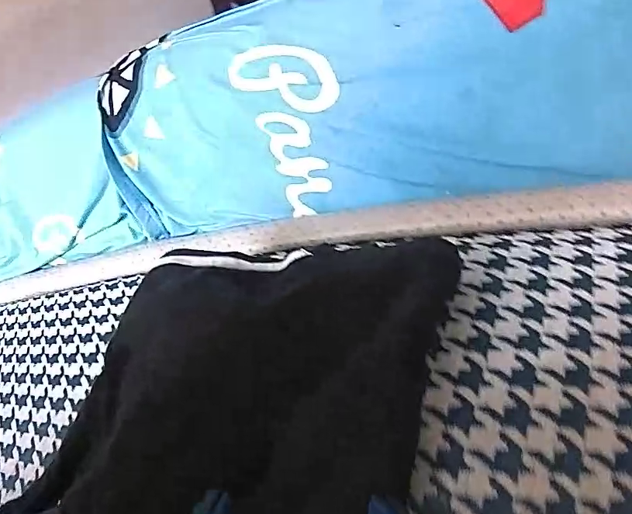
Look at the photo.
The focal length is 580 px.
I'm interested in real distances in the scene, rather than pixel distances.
What's the distance between pixel column 83, row 330 and pixel column 66, row 385?
Around 0.07 m.
From the viewpoint of this shot, is pixel column 120, row 85 under 0.74 m away? Yes or no?
Yes.
Report the depth value at pixel column 160, row 317.
Around 0.32 m.
From the camera's point of view, is pixel column 66, row 385 or pixel column 30, row 144 farther away?
Pixel column 30, row 144.
Camera-to-pixel column 306, row 269 range?
Around 0.33 m.
